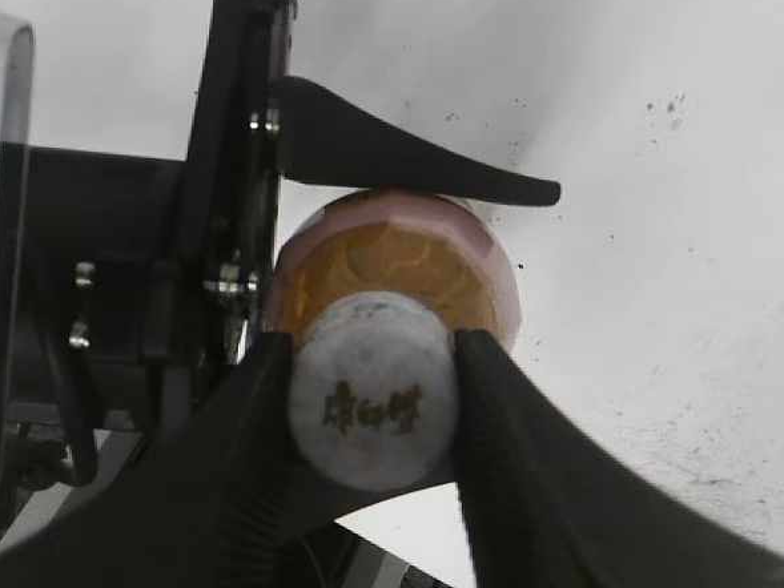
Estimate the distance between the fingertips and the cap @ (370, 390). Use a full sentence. From the fingertips, the distance to the cap @ (370, 390) comes to 23 mm.
